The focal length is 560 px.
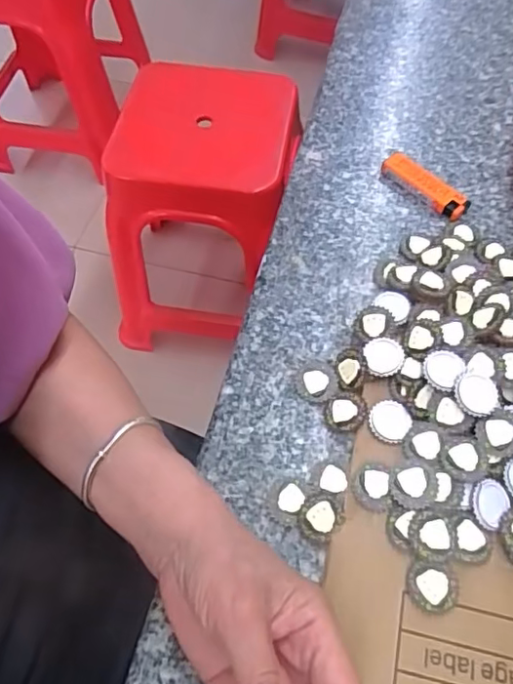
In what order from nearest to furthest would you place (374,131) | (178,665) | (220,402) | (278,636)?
(278,636)
(178,665)
(220,402)
(374,131)

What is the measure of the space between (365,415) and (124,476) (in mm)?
153

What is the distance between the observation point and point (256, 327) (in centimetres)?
41.2

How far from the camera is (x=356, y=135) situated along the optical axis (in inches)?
19.80

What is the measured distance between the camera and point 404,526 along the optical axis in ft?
1.079

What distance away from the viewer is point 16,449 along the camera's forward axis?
40.5 cm

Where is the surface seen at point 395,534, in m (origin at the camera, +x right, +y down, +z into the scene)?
(0.081, 0.111, 0.330)

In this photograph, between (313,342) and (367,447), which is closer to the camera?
(367,447)

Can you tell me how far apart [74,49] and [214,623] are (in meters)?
1.263

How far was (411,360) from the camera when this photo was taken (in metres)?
0.375

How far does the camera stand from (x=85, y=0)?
116.5 cm

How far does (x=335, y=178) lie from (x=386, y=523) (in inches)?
11.35

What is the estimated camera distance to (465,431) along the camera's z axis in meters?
0.350

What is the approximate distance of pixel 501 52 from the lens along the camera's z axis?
1.812 ft

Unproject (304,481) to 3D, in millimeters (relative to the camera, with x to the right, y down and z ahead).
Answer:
(31, 87, 355)

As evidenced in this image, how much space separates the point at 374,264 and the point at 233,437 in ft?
0.571

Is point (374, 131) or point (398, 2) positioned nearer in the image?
point (374, 131)

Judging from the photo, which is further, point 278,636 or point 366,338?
point 366,338

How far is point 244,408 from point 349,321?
102mm

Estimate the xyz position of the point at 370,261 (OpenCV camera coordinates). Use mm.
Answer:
(90, -65, 435)

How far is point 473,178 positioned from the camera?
0.472 metres

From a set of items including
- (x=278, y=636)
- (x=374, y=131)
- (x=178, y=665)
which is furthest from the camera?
(x=374, y=131)
